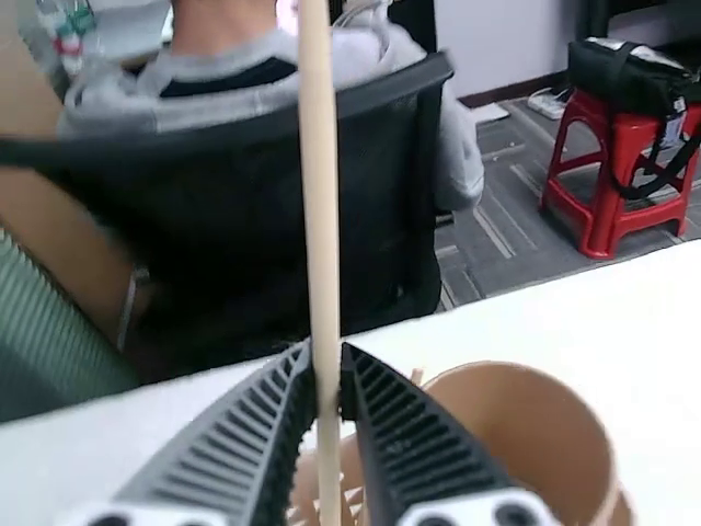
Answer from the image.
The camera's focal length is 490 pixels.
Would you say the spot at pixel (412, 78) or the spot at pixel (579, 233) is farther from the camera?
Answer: the spot at pixel (579, 233)
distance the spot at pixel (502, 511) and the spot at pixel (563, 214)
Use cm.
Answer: 159 cm
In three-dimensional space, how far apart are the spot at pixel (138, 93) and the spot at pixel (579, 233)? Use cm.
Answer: 128 cm
